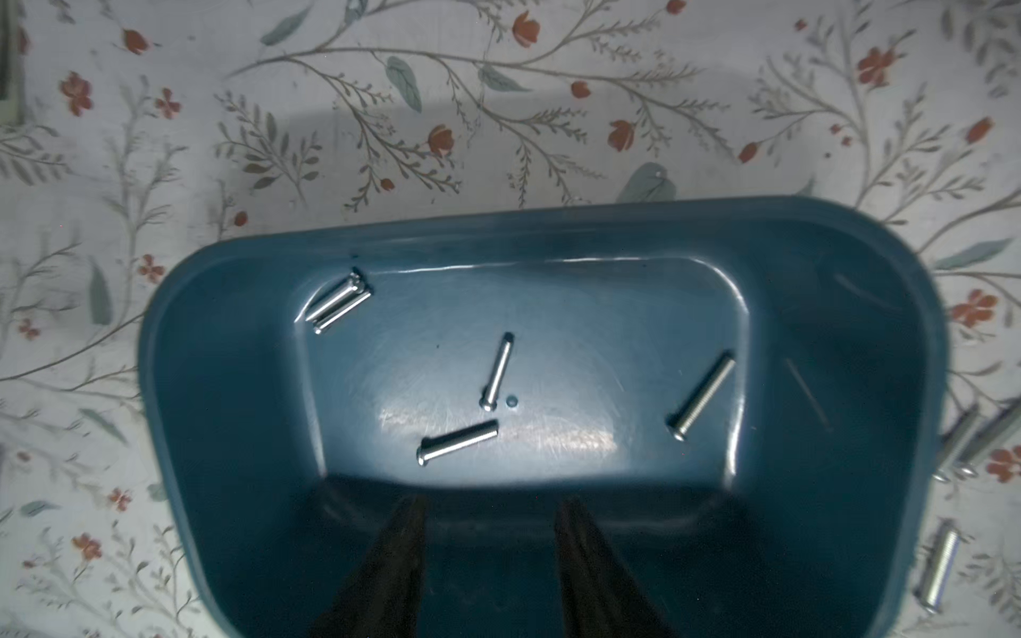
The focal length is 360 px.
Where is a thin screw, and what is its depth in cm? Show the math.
Position in the image: (491, 393)
Edges: (485, 410), (511, 333)
Size in pixels = sqrt((511 - 485)**2 + (410 - 333)**2) = 81 px
Actual size ~ 3.8 cm
Distance = focal length * actual size / size in pixels = 360 * 3.8 / 81 = 16.9 cm
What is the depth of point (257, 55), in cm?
16.0
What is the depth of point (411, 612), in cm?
8.2
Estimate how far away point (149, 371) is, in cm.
11.8
